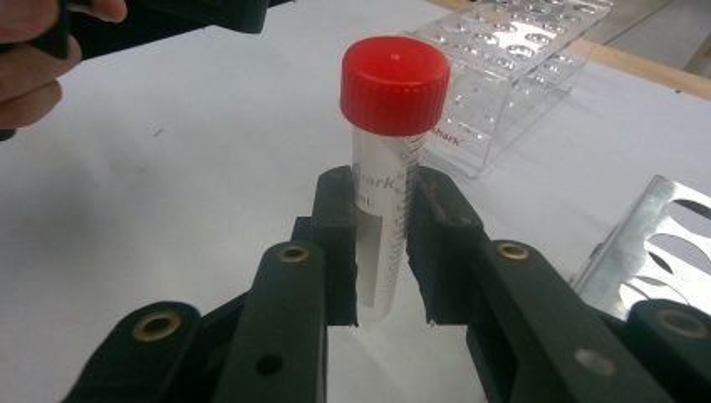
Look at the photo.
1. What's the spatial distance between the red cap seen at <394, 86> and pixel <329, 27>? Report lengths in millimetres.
392mm
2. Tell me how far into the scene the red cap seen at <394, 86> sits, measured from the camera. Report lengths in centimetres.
5.6cm
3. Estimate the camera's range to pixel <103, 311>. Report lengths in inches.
7.0in
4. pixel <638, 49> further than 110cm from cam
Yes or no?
yes
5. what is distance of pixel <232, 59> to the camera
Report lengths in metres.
0.350m
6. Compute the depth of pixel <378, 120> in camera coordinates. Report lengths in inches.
2.4in
